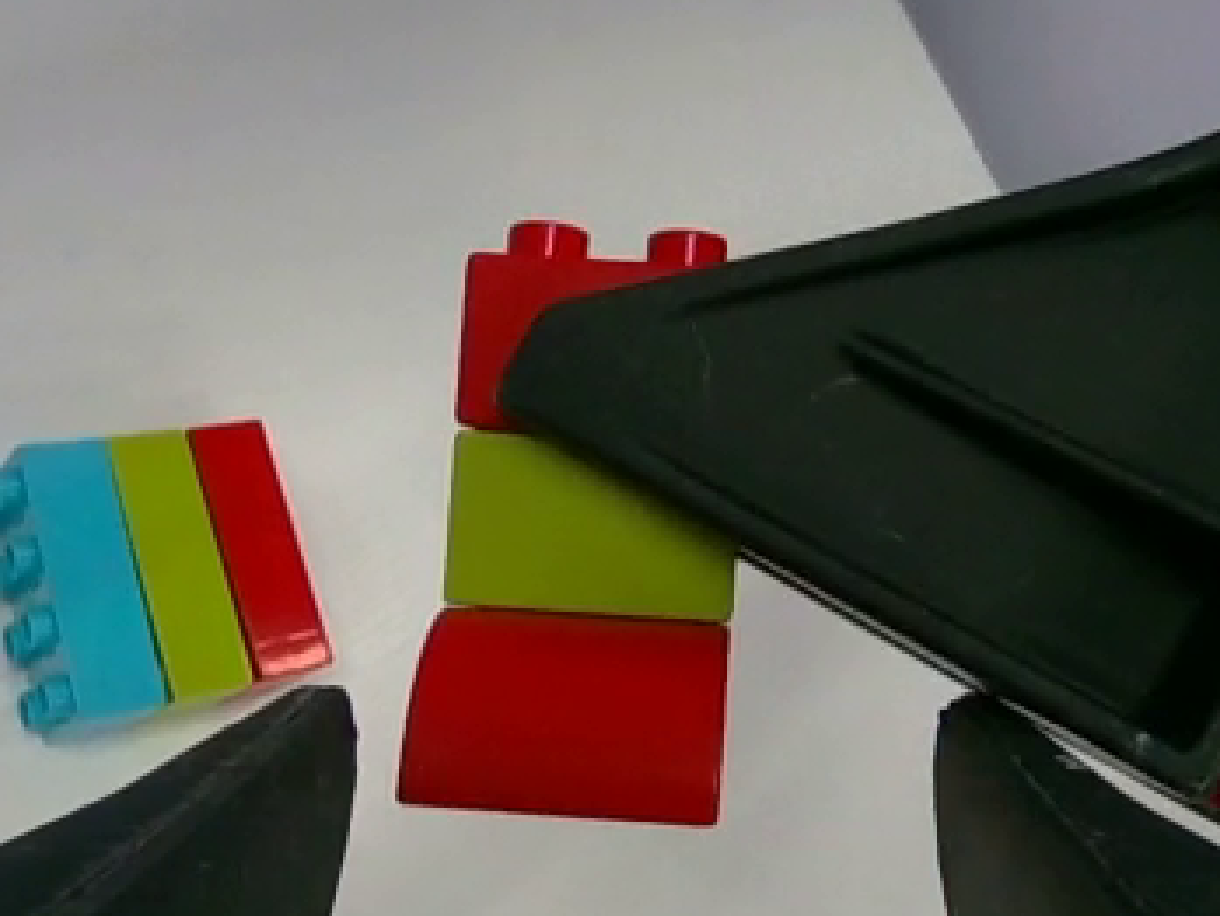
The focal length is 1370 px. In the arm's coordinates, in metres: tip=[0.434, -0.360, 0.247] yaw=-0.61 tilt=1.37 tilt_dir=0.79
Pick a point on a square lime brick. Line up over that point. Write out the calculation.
Square lime brick: at (547, 540)
Spot straight below the gripper: (635, 718)
Gap right in the picture ≈ -0.014 m
Gap up in the picture ≈ 0.017 m
Picture right, in the arm's axes = (cos(yaw), sin(yaw)) = (cos(-0.61), sin(-0.61)) = (0.820, -0.573)
Picture up, in the arm's axes = (-sin(yaw), cos(yaw)) = (0.573, 0.820)
Move = gap right * picture right + gap up * picture up = -0.014 * (0.820, -0.573) + 0.017 * (0.573, 0.820) = (-0.002, 0.022) m
Goal = tip + move = (0.434, -0.360) + (-0.002, 0.022) = (0.432, -0.338) m
Length of the move = sqrt((-0.002)^2 + 0.022^2) = 0.022 m
Lined up before moving (within 0.02 m)? 0.022 >= 0.02, so no
